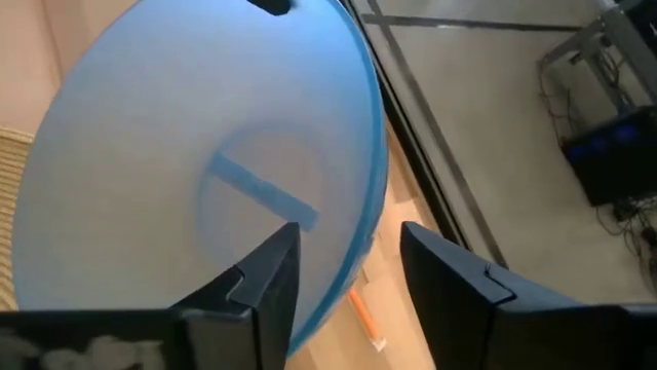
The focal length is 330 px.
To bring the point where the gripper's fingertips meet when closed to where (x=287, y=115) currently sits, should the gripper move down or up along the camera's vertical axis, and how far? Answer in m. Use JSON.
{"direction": "up", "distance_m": 0.052}

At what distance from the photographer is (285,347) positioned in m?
0.083

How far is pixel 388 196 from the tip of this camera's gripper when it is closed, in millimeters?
308

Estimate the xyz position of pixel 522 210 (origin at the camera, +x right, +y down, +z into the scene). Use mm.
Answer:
(1103, 156, 1878)

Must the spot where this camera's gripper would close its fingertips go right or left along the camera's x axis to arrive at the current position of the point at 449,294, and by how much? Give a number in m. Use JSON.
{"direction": "right", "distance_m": 0.017}

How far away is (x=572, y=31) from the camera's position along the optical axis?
308.3 cm

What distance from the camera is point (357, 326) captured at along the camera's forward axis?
334 mm

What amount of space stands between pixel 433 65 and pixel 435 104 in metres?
0.288

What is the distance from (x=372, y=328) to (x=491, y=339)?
0.302 meters

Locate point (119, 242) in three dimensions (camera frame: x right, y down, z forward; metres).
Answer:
(-0.103, 0.030, 0.165)

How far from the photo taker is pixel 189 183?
0.610 feet

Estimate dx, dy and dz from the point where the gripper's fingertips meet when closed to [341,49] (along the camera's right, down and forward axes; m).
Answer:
(-0.005, -0.068, 0.015)

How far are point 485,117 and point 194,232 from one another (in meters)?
2.165

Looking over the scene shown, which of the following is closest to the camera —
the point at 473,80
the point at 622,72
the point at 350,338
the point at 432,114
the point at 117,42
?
the point at 117,42

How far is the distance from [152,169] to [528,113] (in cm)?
256.6

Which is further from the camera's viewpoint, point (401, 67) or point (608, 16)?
point (608, 16)

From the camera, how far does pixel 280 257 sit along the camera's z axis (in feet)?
0.259

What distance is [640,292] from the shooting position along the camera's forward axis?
2041 mm

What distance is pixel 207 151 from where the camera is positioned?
0.187 metres

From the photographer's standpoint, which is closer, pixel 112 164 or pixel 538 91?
pixel 112 164

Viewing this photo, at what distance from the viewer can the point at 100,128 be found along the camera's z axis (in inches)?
6.52

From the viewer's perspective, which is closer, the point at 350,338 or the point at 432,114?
the point at 350,338

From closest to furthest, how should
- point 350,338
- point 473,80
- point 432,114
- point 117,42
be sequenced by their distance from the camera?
point 117,42
point 350,338
point 432,114
point 473,80

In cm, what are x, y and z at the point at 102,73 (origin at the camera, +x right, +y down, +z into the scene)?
(-11.1, -5.4, 16.4)

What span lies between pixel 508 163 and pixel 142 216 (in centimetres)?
215.0

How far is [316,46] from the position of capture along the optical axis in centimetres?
13.7

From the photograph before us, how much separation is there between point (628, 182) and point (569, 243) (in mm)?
529
